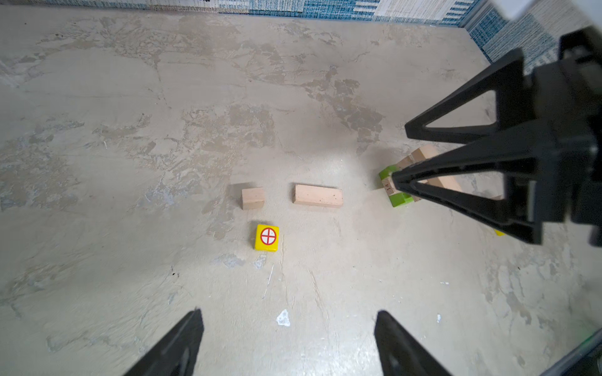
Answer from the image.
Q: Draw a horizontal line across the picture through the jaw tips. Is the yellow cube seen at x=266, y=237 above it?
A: Yep
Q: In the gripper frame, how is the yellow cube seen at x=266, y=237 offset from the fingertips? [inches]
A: Left: 1.0 in; down: 3.7 in; forward: 6.0 in
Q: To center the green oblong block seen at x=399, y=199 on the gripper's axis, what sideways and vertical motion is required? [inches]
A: Right: 7.1 in; down: 3.5 in
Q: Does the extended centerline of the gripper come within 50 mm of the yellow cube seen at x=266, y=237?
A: Nope
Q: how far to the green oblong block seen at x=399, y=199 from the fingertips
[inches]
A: ~11.9 in
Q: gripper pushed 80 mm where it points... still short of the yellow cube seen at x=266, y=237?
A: Yep
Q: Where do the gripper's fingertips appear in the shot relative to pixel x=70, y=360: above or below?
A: Above
